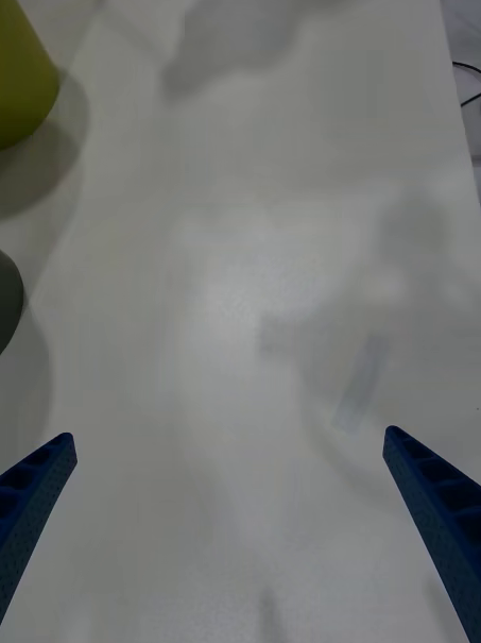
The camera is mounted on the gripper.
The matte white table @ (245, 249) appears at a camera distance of 38 centimeters.
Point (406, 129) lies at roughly 39 centimeters from the camera.
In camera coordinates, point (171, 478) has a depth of 33 centimeters.
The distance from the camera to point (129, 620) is 30 centimeters.
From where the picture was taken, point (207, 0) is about 49 centimeters away.
